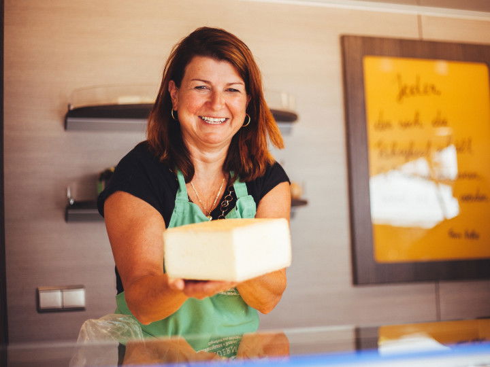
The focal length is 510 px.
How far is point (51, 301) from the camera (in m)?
1.625
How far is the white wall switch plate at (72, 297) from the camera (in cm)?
164.3
